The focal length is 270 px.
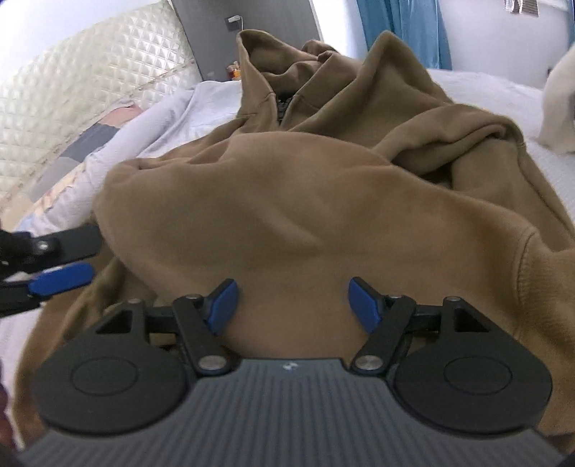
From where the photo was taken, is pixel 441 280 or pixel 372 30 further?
pixel 372 30

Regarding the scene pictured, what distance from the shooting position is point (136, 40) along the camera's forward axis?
74.2 centimetres

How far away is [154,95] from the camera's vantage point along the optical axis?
2.897 feet

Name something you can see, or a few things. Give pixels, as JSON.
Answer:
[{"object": "quilted headboard", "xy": [72, 93]}]

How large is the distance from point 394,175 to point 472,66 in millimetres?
1944

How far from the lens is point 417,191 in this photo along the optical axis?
0.147 metres

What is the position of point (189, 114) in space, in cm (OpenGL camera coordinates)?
(-28.3, 31.4, -65.0)

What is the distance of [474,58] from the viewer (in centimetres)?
122.7

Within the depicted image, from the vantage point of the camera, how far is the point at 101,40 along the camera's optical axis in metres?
0.618

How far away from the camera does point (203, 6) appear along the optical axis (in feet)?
3.220

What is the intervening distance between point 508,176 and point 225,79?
1412mm

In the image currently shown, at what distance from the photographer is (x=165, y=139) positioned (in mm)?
582

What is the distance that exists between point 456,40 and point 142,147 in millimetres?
1921

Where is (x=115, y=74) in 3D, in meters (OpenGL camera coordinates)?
(-0.665, 0.580, -0.719)

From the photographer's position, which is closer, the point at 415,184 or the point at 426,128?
the point at 415,184

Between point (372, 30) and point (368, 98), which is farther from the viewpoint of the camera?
point (372, 30)

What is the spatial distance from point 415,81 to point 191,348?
325mm

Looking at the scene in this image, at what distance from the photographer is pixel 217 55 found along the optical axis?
3.818 ft
